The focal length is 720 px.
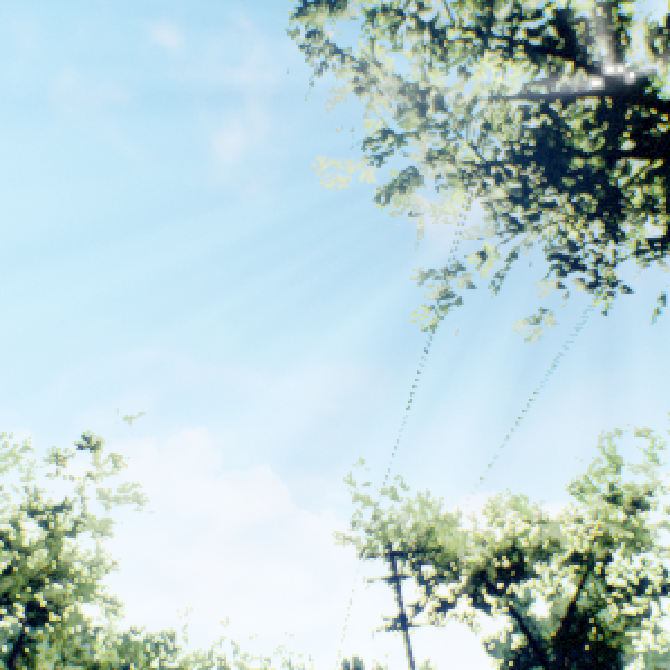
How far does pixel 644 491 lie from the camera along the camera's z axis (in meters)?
35.0

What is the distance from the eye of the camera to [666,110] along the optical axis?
10.9 m

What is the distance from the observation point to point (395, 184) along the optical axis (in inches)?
661

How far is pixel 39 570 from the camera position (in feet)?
108

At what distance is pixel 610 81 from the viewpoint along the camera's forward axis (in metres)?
10.8
